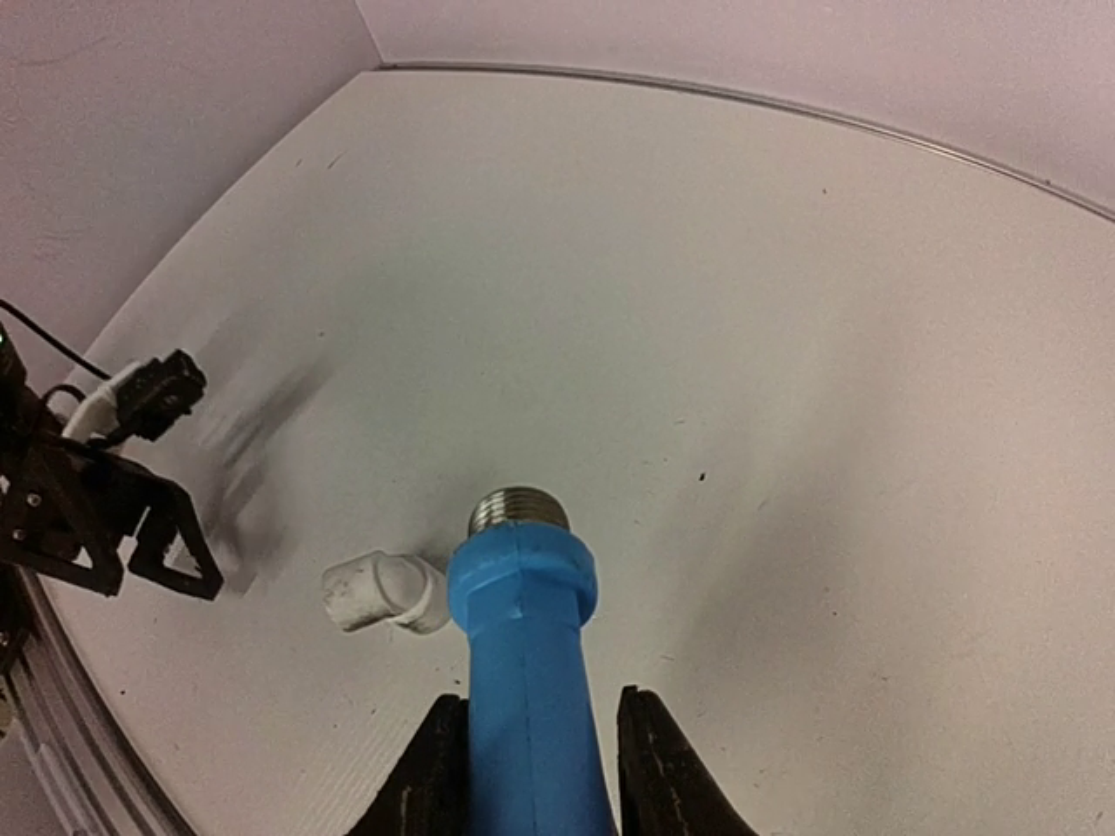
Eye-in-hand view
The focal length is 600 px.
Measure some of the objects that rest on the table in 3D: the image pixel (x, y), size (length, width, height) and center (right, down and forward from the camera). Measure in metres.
- white PVC pipe elbow: [408, 593]; [0.054, 0.032, 0.051]; [-0.086, 0.093, 0.287] m

